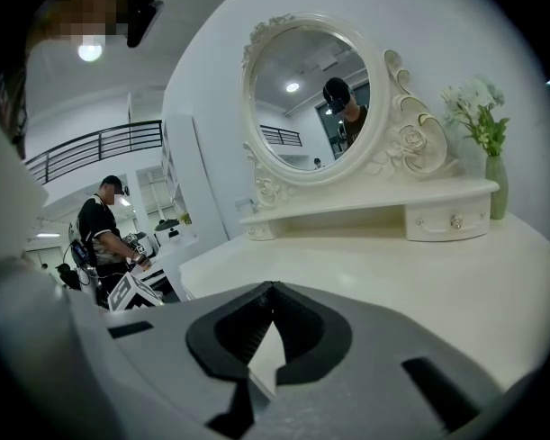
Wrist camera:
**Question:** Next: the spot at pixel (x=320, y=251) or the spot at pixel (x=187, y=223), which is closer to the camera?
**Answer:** The spot at pixel (x=320, y=251)

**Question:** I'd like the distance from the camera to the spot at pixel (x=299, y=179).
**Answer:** About 0.438 m

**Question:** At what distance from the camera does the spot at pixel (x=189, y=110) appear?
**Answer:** About 0.982 m

